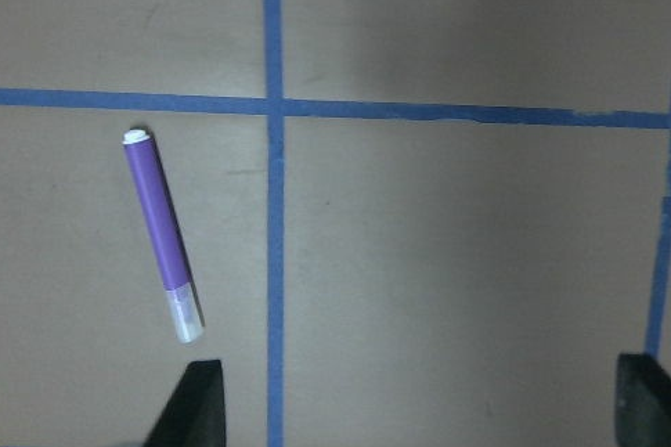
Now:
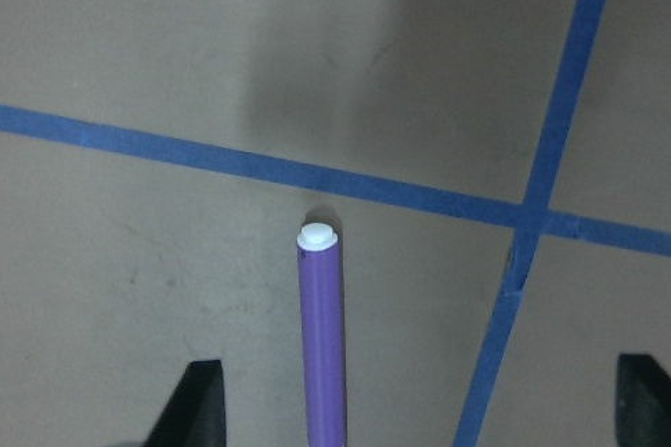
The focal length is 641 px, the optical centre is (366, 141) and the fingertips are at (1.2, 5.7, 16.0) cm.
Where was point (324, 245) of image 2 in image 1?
[137, 140]
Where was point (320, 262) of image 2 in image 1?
[137, 150]
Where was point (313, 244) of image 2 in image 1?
[130, 140]
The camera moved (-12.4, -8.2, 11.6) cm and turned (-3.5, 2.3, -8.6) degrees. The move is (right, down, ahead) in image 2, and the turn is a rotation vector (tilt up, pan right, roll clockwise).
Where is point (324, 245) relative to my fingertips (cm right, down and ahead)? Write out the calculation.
Same point in image 1: (137, 140)
Lens distortion: small
Without the rotation = (137, 140) rotated by (3.5, -2.3, 8.6) degrees = (112, 64)
Disparity in x = 112 - 324 = -212 px
Pixels from centre = 112 - 366 = -254 px
Depth = (focal length × move right - pixels from centre × move ahead) / disparity = (641 × (-12.4) - (-254) × 11.6) / (-212) = (-7948.4 - (-2946.4)) / (-212) = -5002 / (-212) = 23.6 cm
Right of the camera = (x - centre x) × depth / focal length = (324 - 366) × 23.6 / 641 = -1.5 cm
Down from the camera = (y - centre y) × depth / focal length = (245 - 141) × 23.6 / 641 = 3.8 cm
From the fingertips = (right, down, depth) - fingertips = (-1.5, 3.8, 23.6) - (1.2, 5.7, 16.0) = (-2.7, -1.9, 7.6) cm
Between the fingers? no
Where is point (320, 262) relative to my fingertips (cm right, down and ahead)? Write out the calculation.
Same point in image 1: (137, 150)
Lens distortion: small
Without the rotation = (137, 150) rotated by (3.5, -2.3, 8.6) degrees = (111, 74)
Disparity in x = 111 - 320 = -209 px
Pixels from centre = 111 - 366 = -255 px
Depth = (focal length × move right - pixels from centre × move ahead) / disparity = (641 × (-12.4) - (-255) × 11.6) / (-209) = (-7948.4 - (-2958)) / (-209) = -4990.4 / (-209) = 23.9 cm
Right of the camera = (x - centre x) × depth / focal length = (320 - 366) × 23.9 / 641 = -1.7 cm
Down from the camera = (y - centre y) × depth / focal length = (262 - 141) × 23.9 / 641 = 4.5 cm
From the fingertips = (right, down, depth) - fingertips = (-1.7, 4.5, 23.9) - (1.2, 5.7, 16.0) = (-2.9, -1.2, 7.9) cm
Between the fingers? no
